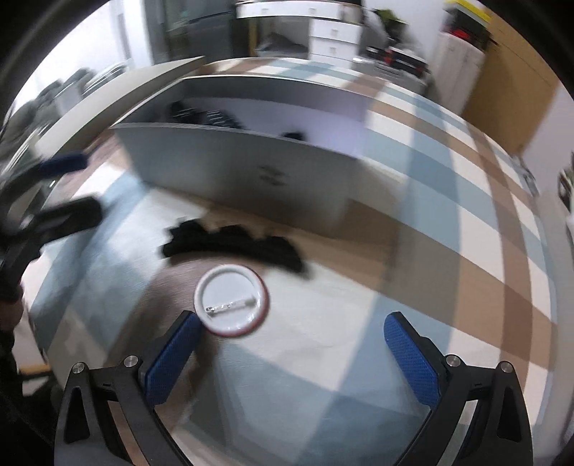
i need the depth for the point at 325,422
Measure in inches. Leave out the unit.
3.5
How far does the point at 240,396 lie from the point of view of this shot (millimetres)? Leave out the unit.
94
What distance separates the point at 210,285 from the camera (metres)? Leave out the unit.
0.121
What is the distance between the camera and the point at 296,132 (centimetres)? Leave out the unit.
18.3
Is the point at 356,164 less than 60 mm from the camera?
Nope.
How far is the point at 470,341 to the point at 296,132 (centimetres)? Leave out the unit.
22.4
